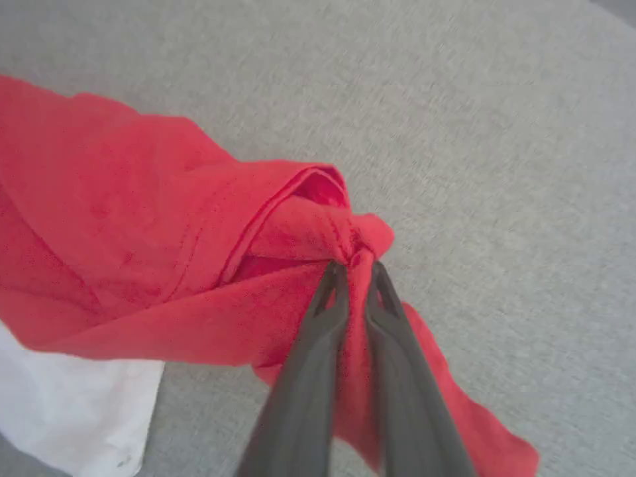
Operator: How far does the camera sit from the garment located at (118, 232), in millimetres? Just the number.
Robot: 134
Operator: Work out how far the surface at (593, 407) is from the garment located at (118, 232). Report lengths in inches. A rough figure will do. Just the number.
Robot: 9
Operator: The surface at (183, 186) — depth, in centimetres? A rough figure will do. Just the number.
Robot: 13
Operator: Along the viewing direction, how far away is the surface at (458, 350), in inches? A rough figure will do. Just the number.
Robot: 6
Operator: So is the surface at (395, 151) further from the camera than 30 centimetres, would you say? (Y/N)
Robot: N
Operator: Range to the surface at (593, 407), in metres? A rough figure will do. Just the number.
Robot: 0.15
